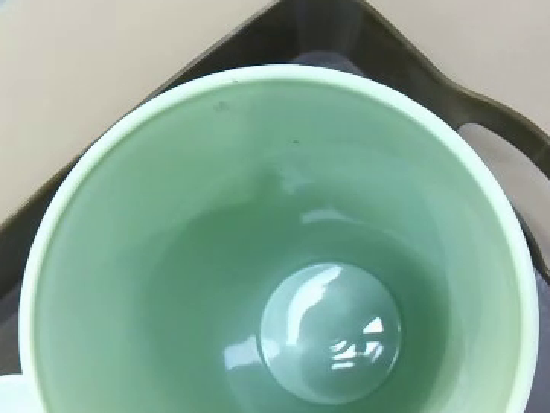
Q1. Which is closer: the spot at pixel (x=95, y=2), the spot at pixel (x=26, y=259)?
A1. spot at pixel (x=26, y=259)

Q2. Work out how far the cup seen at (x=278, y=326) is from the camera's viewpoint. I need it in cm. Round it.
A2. 19

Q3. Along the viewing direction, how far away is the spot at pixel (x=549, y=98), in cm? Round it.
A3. 27

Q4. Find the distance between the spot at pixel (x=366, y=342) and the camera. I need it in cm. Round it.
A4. 19

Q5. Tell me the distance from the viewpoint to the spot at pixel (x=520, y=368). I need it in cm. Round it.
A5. 8

